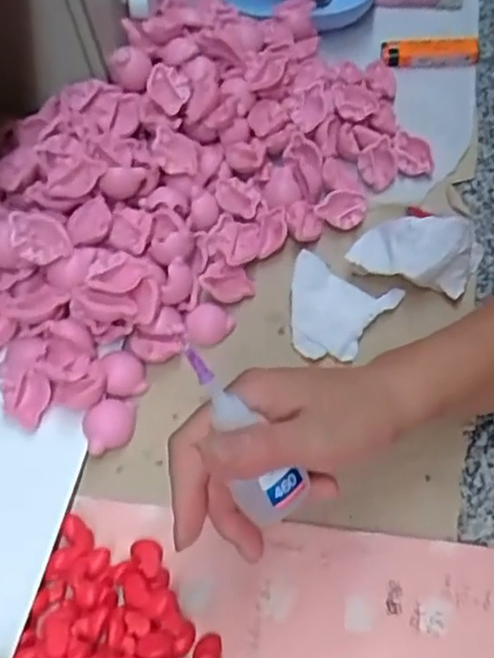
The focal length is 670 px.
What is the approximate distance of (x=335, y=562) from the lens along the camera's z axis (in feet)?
1.204

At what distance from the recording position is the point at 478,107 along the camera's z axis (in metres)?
0.521

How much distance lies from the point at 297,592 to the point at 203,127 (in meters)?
0.317

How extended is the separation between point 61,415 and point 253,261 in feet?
0.514

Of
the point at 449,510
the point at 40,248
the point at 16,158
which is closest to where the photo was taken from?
the point at 449,510

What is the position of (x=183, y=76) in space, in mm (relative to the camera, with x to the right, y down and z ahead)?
(-44, -179, 483)

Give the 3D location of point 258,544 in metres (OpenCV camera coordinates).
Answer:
(0.006, 0.099, 0.309)

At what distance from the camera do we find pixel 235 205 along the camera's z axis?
0.466 metres

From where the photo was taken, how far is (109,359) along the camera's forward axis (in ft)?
1.389

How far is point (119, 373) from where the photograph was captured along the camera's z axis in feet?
1.382

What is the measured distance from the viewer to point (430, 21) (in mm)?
598

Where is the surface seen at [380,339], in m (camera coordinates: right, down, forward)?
(0.088, 0.007, 0.433)

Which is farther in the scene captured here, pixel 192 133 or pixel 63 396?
pixel 192 133

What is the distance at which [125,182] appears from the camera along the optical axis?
0.448 meters

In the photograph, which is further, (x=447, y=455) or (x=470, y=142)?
(x=470, y=142)

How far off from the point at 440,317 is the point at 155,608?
0.250 m

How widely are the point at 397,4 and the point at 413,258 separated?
287 millimetres

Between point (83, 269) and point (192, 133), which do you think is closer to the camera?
point (83, 269)

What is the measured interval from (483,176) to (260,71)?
18.3 centimetres

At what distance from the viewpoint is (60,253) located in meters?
0.413

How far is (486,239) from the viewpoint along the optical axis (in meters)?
0.462

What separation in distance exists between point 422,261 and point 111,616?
10.64 inches

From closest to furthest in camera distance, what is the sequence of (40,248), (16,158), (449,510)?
(449,510) < (40,248) < (16,158)
